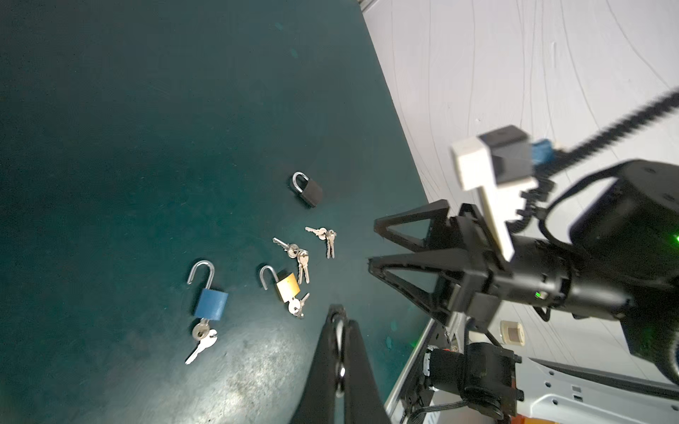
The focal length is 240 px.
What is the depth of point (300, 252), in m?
0.32
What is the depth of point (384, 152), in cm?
52.6
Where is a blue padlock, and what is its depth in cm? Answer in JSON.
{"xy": [213, 299], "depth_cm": 22.8}
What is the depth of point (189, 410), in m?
0.21
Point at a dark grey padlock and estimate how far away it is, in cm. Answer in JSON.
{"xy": [312, 193], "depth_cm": 34.2}
